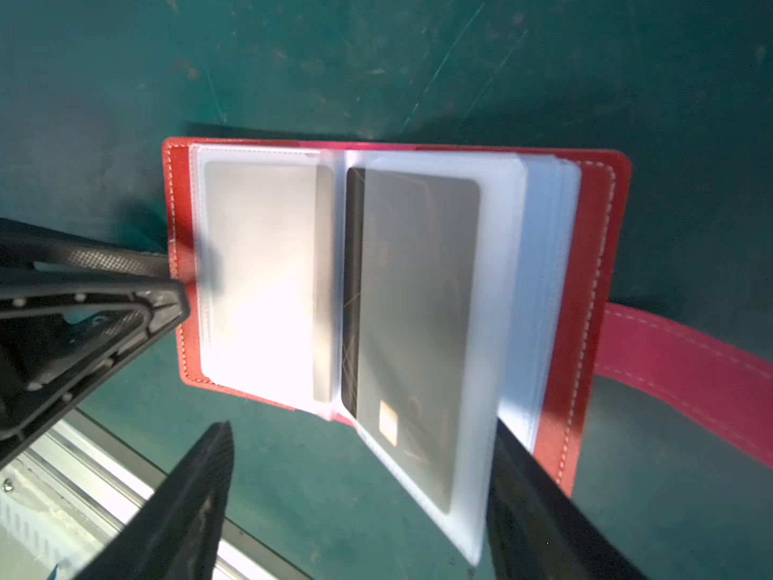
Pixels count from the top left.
> Horizontal alignment with the red card holder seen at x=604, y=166 requires moving which way, left or right?
right
> Estimate how much forward motion is left before the fingertips draw level with the red card holder. Measure in centimeters.
roughly 2.8 cm
> Vertically, in the tool's frame, how far is it from the tool tip's line to the red card holder in centimeters?
up by 6.4 cm
